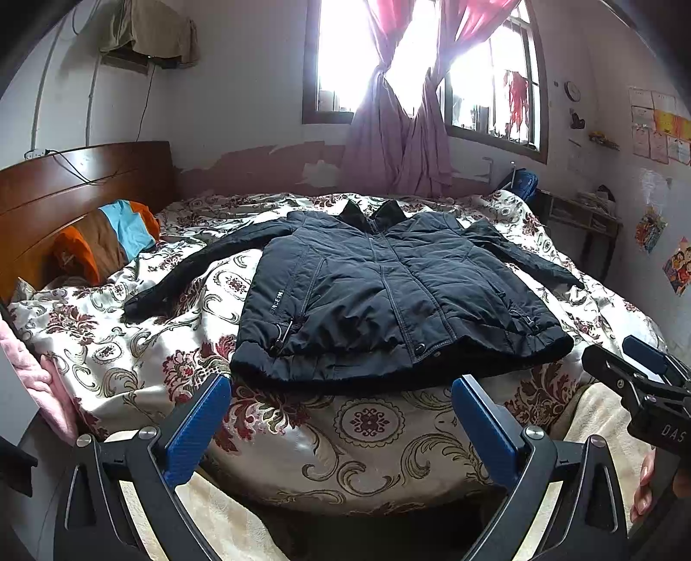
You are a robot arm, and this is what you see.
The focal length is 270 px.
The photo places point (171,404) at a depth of 239 mm.
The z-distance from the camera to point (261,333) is 319 mm.
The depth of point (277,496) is 236 mm.
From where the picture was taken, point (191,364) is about 276 mm away.
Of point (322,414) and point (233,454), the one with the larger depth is point (322,414).
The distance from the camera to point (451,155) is 1403 mm.
